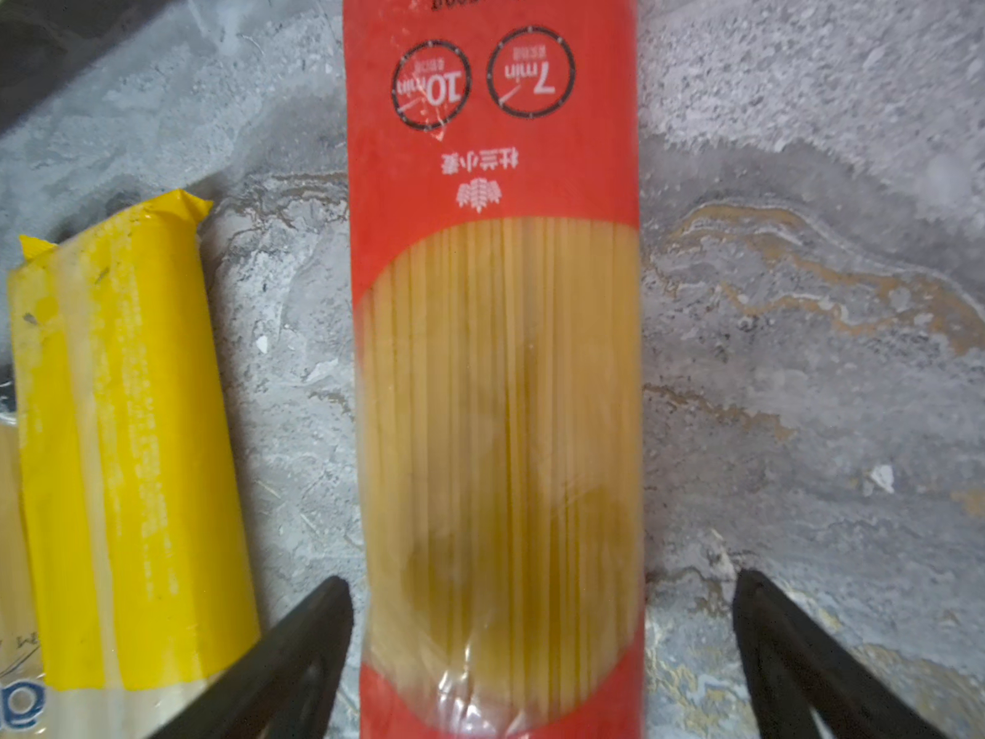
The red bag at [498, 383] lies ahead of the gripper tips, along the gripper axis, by 19 mm.
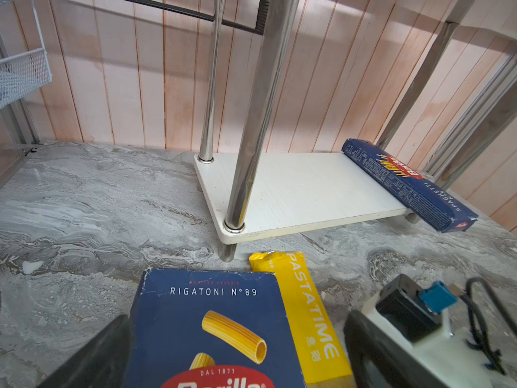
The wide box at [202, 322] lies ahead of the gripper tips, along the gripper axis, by 67 mm.
